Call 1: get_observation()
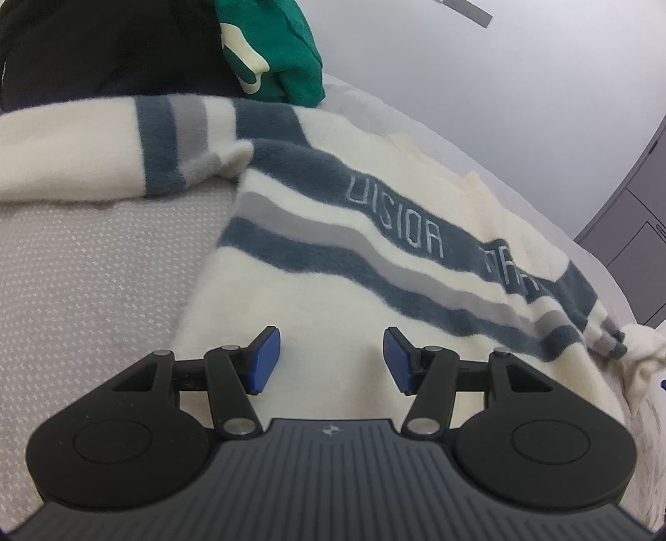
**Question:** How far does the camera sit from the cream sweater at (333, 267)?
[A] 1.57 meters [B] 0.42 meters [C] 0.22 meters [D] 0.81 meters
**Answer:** [C]

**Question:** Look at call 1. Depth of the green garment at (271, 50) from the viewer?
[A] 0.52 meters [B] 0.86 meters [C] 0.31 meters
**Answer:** [C]

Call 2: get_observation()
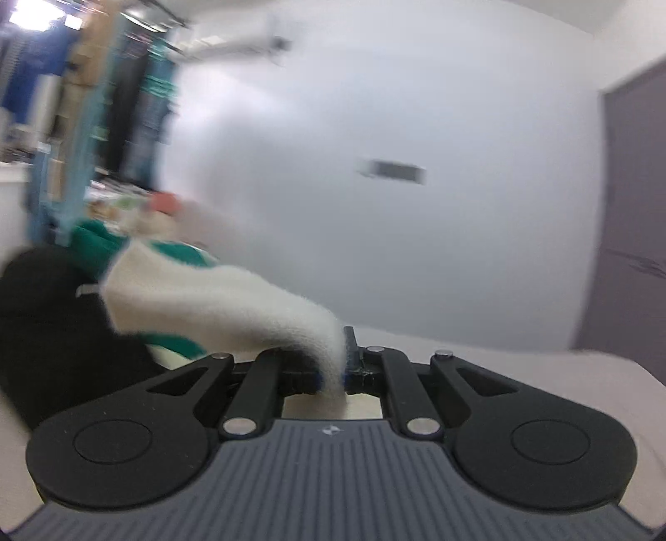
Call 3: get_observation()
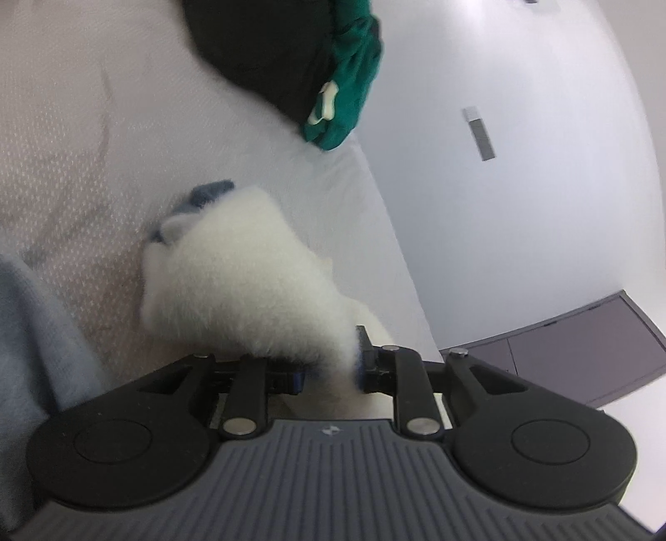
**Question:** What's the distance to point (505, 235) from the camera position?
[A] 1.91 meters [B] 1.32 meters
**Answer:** [A]

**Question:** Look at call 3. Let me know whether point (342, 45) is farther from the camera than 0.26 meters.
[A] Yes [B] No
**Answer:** [A]

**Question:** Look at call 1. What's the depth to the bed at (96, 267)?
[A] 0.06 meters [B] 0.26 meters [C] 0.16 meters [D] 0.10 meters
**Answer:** [C]

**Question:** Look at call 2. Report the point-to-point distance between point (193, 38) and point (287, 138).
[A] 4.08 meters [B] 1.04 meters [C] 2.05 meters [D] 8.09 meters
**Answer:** [B]

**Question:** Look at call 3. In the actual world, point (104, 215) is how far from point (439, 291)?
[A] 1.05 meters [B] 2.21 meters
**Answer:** [B]

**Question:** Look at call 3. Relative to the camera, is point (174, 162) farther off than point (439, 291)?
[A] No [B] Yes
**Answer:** [A]

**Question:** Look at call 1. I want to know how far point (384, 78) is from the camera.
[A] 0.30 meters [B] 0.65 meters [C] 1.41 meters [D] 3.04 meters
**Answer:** [C]

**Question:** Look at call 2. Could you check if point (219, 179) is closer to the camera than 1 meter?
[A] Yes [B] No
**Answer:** [B]

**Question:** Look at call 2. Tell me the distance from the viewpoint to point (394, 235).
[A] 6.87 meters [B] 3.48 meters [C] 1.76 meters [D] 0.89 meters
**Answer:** [C]

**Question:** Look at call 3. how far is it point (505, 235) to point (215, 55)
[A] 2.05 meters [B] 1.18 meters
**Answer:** [A]

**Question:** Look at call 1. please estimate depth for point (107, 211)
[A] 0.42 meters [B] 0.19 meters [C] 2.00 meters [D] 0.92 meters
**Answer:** [B]

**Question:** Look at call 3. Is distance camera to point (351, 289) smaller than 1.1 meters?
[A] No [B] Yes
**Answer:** [B]

